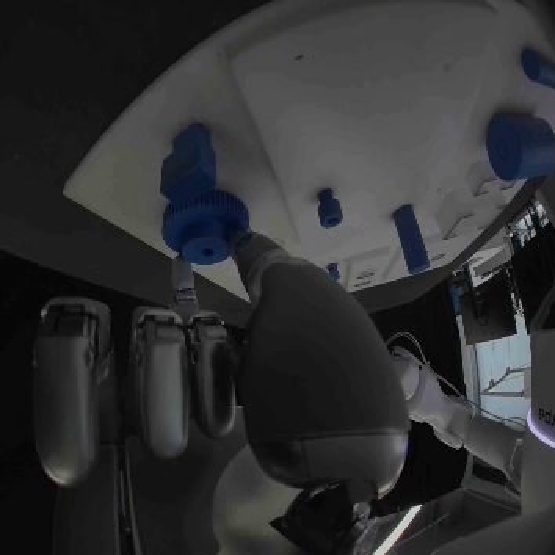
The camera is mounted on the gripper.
I want to know how far the surface at (276, 96) is from the camera. Give it in centimetres. Format: JSON
Answer:
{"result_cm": 6.5}
What's the distance to the surface at (97, 102) from the camera position? Give it in centimetres. Format: JSON
Answer:
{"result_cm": 5.7}
How much distance separates the camera from the surface at (195, 170)? Give it in centimetres. Format: JSON
Answer:
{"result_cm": 7.0}
